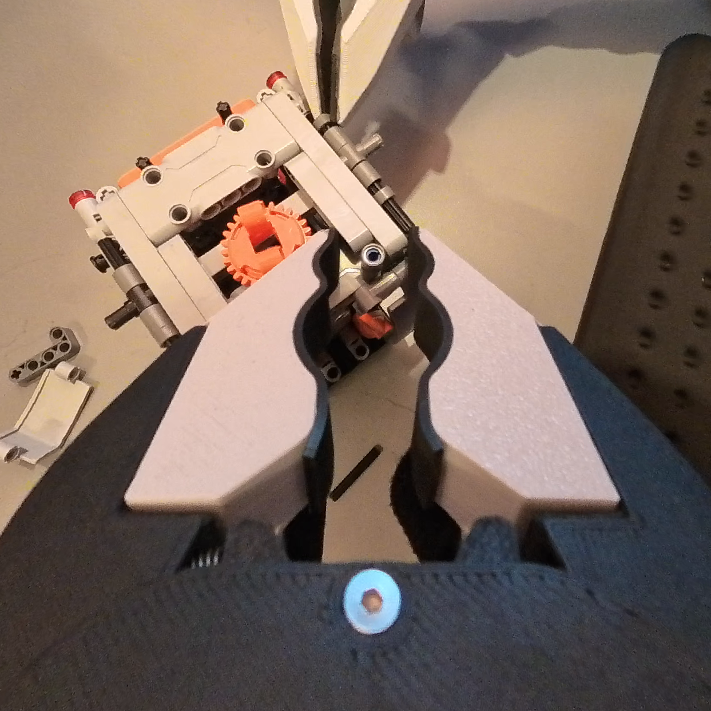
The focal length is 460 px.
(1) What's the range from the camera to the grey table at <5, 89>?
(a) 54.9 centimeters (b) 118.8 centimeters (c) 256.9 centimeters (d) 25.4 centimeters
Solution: (d)
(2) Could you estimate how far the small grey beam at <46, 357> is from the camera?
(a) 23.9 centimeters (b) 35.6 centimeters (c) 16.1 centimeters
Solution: (a)
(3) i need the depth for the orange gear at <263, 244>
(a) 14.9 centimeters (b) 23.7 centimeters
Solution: (a)
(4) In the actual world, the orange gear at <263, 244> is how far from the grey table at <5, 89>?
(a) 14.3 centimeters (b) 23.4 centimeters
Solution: (b)
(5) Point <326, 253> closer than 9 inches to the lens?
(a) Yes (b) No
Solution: (a)
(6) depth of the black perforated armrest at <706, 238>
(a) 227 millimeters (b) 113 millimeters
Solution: (a)
